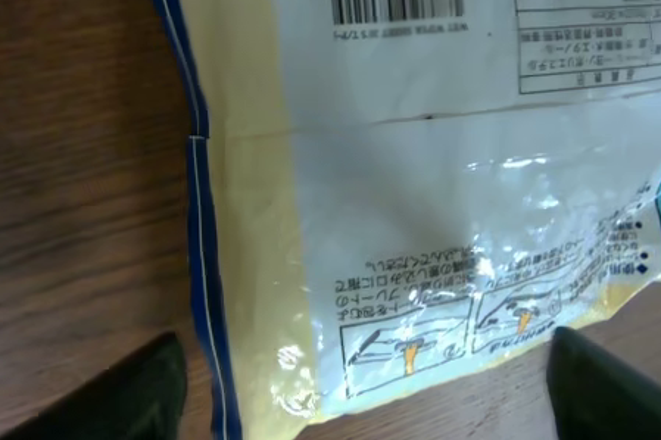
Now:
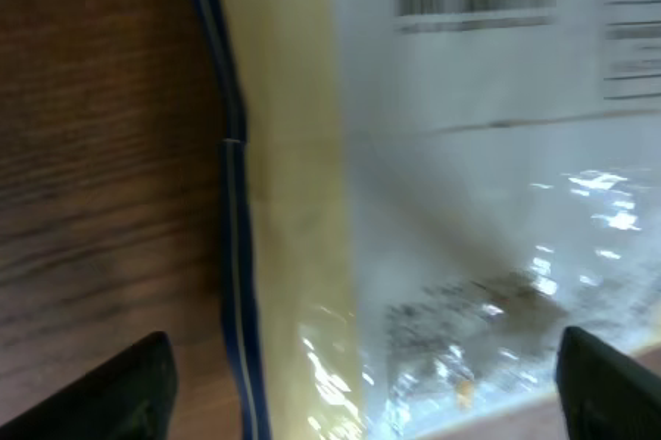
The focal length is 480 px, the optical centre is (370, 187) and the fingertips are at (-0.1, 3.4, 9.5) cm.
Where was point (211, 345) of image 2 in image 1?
[184, 325]
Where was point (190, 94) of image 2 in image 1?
[159, 98]
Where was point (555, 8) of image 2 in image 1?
[473, 15]
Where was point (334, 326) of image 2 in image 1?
[289, 300]
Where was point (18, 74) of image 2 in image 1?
[3, 81]
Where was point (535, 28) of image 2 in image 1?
[455, 33]
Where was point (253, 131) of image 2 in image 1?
[214, 127]
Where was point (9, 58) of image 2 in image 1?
out of view
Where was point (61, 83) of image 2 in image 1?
[41, 89]
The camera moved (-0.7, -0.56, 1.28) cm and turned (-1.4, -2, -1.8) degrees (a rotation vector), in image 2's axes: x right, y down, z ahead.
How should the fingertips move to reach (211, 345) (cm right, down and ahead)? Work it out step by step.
Same point in image 1: (184, 325)
Lens distortion: small
With the camera's turn undone = (184, 325) rotated by (1.4, 2, 1.8) degrees = (200, 305)
Shift in y = 305 − 345 = -40 px
Pixels from centre = 305 − 187 = 118 px
Depth = (focal length × move down − pixels from centre × move ahead) / shift = (480 × (-0.56) − 118 × 1.28) / (-40) = (-268.8 − 151.04) / (-40) = -419.84 / (-40) = 10.5 cm
Right of the camera = (x − centre x) × depth / focal length = (211 − 370) × 10.5 / 480 = -3.5 cm
Down from the camera = (y − centre y) × depth / focal length = (345 − 187) × 10.5 / 480 = 3.5 cm
Offset = (right, down, depth) − fingertips = (-3.5, 3.5, 10.5) − (-0.1, 3.4, 9.5) = (-3.4, 0.1, 1.0) cm
Is that point where the fingertips would close? maybe
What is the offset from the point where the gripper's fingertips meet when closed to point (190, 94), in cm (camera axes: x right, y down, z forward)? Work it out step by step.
Same point in image 1: (159, 98)
Lens distortion: small
With the camera's turn undone = (159, 98) rotated by (1.4, 2, 1.8) degrees = (181, 81)
Shift in y = 81 − 94 = -13 px
Pixels from centre = 81 − 187 = -106 px
Depth = (focal length × move down − pixels from centre × move ahead) / shift = (480 × (-0.56) − (-106) × 1.28) / (-13) = (-268.8 − (-135.68)) / (-13) = -133.12 / (-13) = 10.2 cm
Right of the camera = (x − centre x) × depth / focal length = (190 − 370) × 10.2 / 480 = -3.8 cm
Down from the camera = (y − centre y) × depth / focal length = (94 − 187) × 10.2 / 480 = -2.0 cm
Offset = (right, down, depth) − fingertips = (-3.8, -2.0, 10.2) − (-0.1, 3.4, 9.5) = (-3.7, -5.4, 0.7) cm
Is that point where the fingertips would close? no
